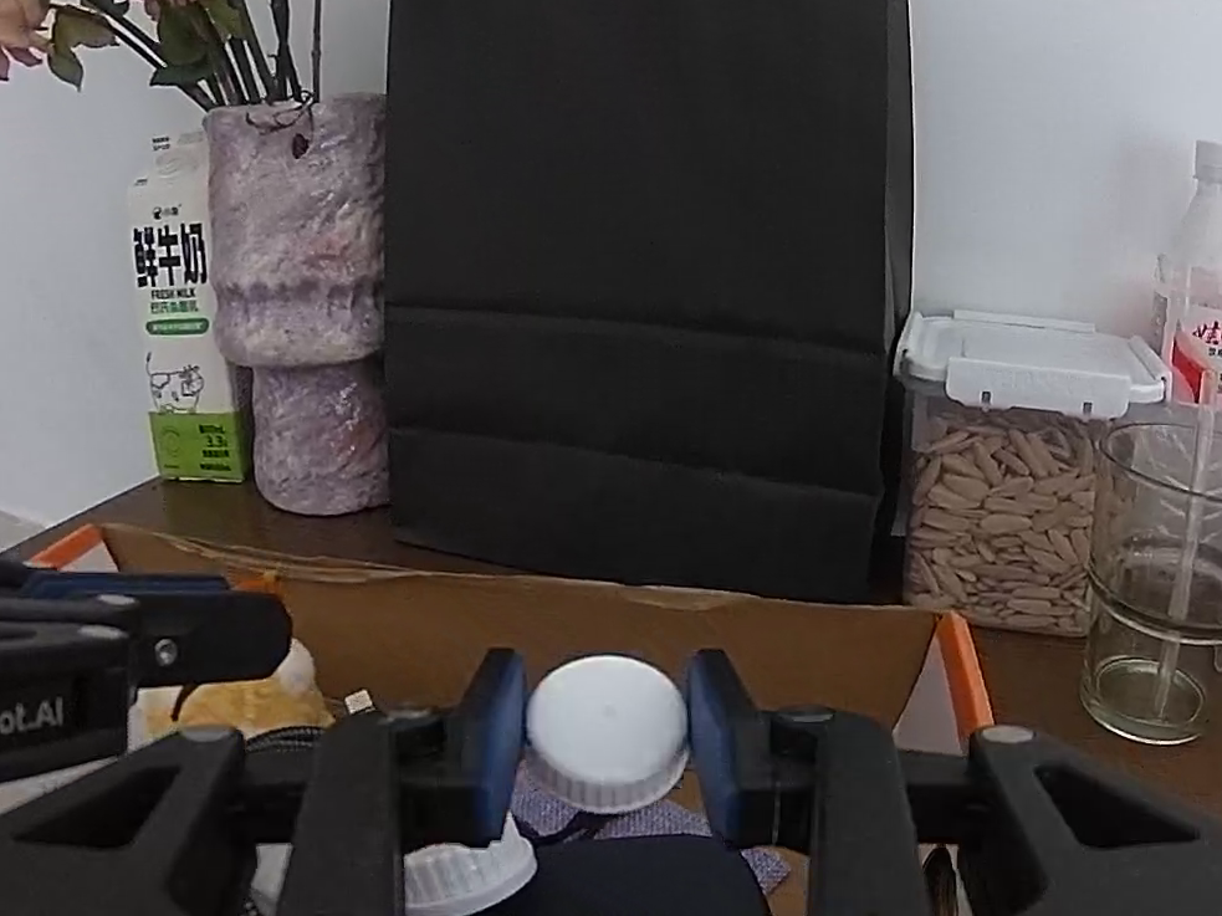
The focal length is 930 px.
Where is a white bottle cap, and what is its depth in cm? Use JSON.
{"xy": [607, 720], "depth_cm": 12.2}
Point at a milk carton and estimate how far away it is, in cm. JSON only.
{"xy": [200, 400], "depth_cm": 56.9}
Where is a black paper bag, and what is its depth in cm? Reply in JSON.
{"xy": [649, 209], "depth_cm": 39.6}
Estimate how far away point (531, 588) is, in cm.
30.2
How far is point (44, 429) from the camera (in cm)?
82.2
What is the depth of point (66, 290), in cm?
74.3
